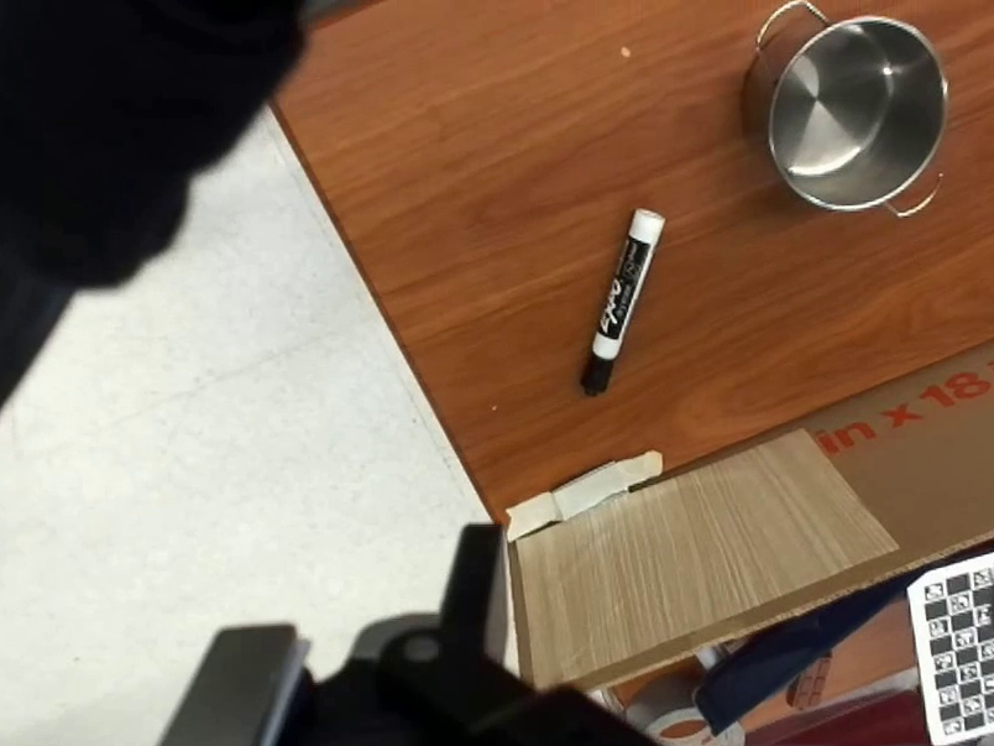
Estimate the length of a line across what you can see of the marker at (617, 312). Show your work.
Real span ≈ 12.4 cm
Edges: (590, 395), (651, 212)
Apparent span = √((651 - 590)² + (395 - 212)²) = 193 px
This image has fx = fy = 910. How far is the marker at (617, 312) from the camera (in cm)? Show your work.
Distance = focal length × real span / apparent span = 910 × 12.4 / 193 = 58.5 cm
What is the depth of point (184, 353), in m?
1.355
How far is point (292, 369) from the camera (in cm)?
138.9
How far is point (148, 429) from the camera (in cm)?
140.6
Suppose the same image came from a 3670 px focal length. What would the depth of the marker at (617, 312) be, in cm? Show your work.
Distance = focal length × real span / apparent span = 3670 × 12.4 / 193 = 235.8 cm
